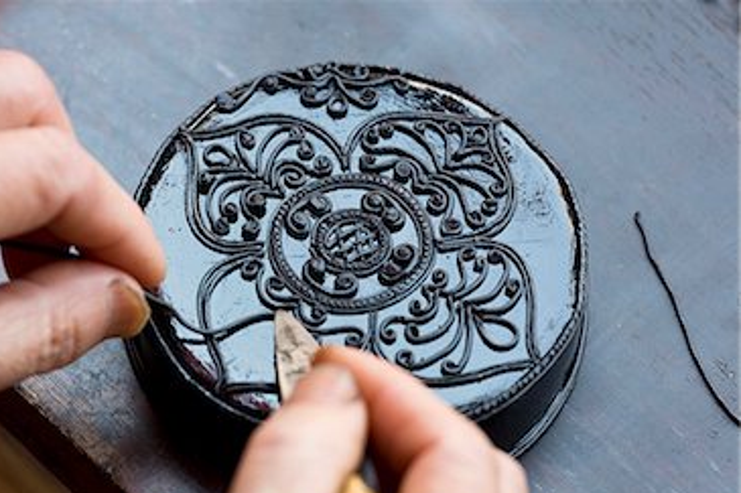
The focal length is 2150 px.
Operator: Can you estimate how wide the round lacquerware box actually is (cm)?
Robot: Somewhere near 12.5 centimeters.
